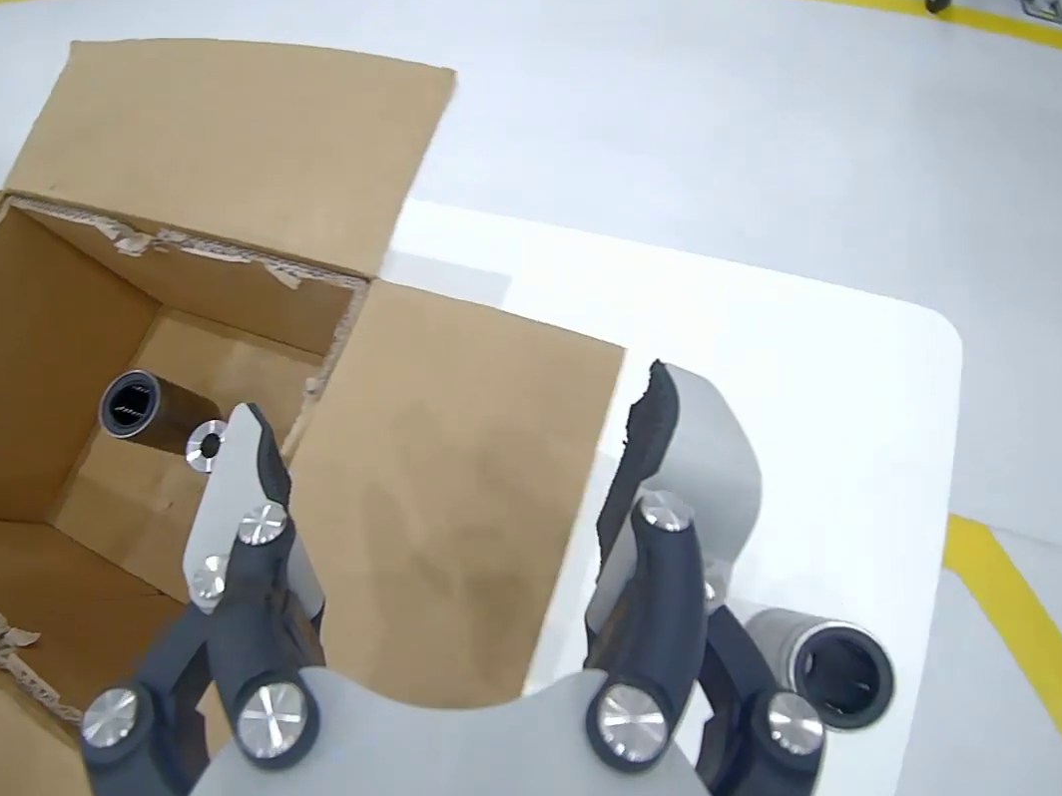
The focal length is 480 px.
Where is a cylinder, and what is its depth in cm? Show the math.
Pixel: (142, 407)
Edge pixels: (145, 444), (171, 382)
Size in pixels = sqrt((171 - 145)^2 + (444 - 382)^2) = 67 px
Real size ≈ 4.7 cm
Depth = focal length * real size / size in pixels = 480 * 4.7 / 67 = 33.7 cm
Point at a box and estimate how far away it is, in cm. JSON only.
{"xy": [195, 216], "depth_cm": 25.4}
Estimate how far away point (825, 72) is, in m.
1.209
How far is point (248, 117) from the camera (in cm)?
25.9
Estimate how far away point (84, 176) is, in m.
0.283
